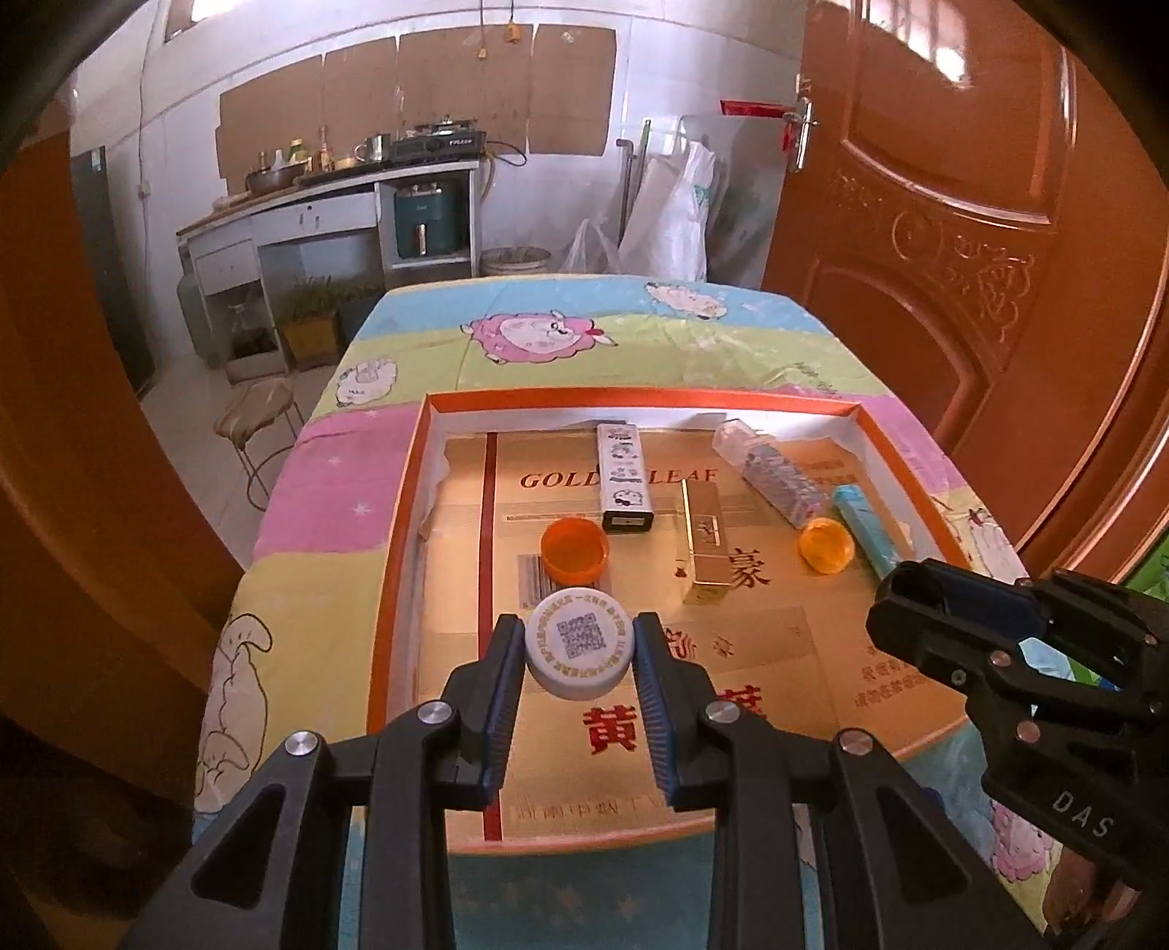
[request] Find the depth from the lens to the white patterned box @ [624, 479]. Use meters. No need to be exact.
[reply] 0.23 meters.
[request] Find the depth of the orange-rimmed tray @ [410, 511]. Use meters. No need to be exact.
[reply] 0.20 meters.
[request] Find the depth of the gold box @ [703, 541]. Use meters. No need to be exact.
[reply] 0.19 meters.
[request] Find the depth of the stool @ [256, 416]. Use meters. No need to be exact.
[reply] 0.89 meters.
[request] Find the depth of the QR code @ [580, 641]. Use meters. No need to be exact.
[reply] 0.11 meters.
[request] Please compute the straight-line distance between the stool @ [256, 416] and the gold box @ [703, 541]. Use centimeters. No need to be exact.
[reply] 114 centimeters.
